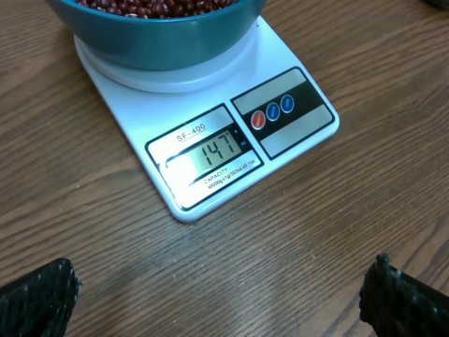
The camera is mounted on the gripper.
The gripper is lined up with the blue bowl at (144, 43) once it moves 1.7 inches left and 2.4 inches up.
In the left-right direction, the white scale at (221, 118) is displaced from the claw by 0.1 inches left.
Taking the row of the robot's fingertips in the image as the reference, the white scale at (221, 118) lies above it.
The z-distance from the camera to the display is 8.4 inches.
